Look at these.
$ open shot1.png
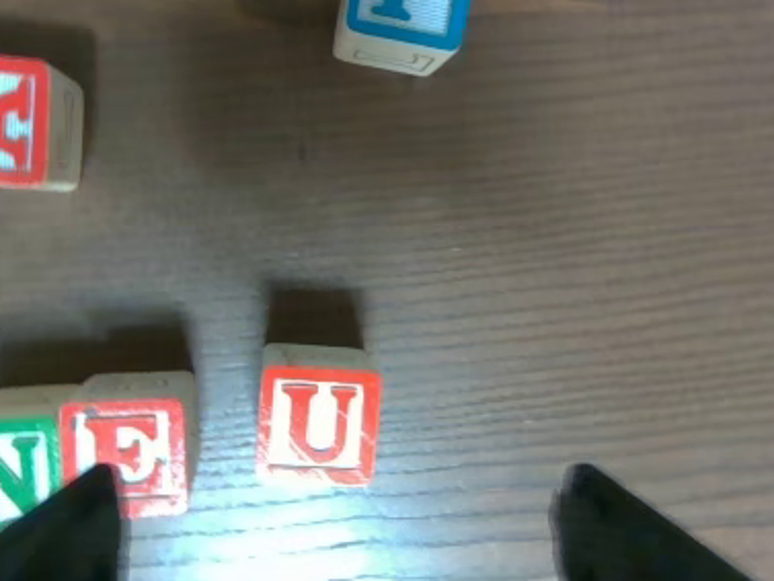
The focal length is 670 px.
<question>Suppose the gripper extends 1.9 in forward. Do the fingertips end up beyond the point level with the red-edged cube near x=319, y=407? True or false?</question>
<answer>false</answer>
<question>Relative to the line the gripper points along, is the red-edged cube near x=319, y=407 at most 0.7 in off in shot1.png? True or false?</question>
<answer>false</answer>
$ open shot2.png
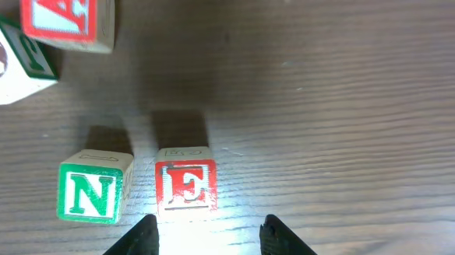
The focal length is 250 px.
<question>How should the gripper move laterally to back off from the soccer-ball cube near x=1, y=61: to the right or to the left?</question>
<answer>right</answer>
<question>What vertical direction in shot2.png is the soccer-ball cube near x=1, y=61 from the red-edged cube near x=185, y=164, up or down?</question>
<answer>up</answer>
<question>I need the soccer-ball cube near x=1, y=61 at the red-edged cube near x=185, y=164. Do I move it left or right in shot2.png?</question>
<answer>right</answer>
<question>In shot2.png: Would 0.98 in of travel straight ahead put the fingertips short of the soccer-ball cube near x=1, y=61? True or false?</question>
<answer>true</answer>
